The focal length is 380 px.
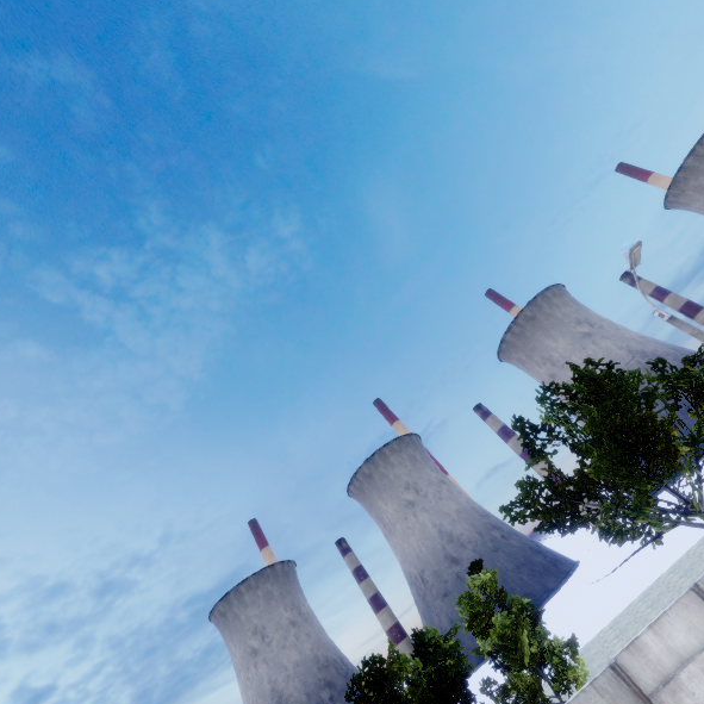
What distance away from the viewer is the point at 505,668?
14.9m

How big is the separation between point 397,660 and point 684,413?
251ft

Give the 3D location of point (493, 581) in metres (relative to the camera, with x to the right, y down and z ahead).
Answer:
(6.24, 10.08, 16.19)

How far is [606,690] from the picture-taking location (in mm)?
9407

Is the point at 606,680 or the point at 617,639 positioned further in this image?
the point at 617,639

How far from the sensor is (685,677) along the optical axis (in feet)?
29.5

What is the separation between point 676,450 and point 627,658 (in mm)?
5749

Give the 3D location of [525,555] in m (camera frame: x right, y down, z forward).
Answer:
(34.72, 40.61, 73.44)

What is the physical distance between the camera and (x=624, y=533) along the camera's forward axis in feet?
45.0

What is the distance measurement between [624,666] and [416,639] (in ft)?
32.2

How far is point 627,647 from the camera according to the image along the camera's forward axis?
31.6 feet

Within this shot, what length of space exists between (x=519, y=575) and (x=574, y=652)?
68692mm

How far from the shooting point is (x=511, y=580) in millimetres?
68806

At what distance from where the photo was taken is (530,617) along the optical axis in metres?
14.6

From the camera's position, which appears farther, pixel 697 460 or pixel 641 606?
pixel 641 606

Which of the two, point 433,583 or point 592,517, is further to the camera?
point 433,583

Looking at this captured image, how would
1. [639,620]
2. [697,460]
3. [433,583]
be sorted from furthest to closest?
[433,583], [639,620], [697,460]

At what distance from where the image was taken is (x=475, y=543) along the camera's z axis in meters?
76.4

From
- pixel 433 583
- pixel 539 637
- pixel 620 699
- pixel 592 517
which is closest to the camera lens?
pixel 620 699

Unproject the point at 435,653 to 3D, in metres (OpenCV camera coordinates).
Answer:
(3.73, 13.30, 16.33)

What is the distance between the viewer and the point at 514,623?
14523mm

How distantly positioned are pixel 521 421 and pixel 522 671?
31.5ft

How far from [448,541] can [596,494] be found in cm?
7264
